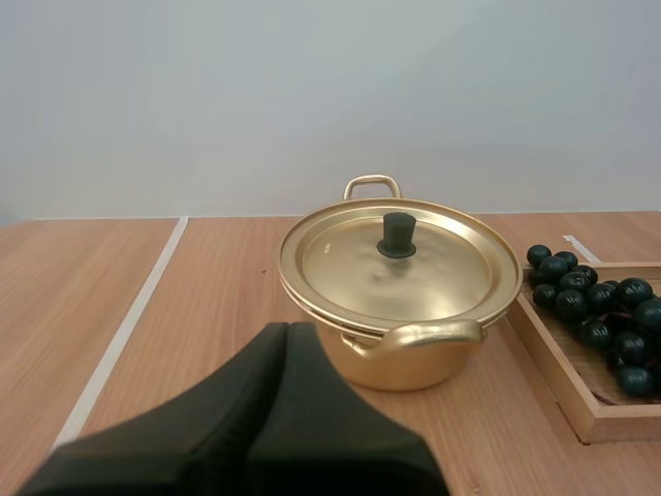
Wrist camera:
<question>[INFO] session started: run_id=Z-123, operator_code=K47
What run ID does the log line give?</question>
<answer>The run ID is Z-123.</answer>
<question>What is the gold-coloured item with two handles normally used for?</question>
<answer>It is normally used for cooking food such as soup or noodles.</answer>
<question>Pick the farther one: point (512, 194) or the pot near (413, 366).</question>
<answer>point (512, 194)</answer>
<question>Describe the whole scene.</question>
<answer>A shiny gold-coloured pot with its lid on sits on a wood-grain table in front of a plain pale wall. To its right is a wooden tray holding a bunch of dark, round, grape-like objects. Dark gripper fingers reach in from the bottom of the view, and there are white lines on the table.</answer>
<question>Point (368, 53) is how far from the camera?</question>
<answer>about 40.7 cm</answer>
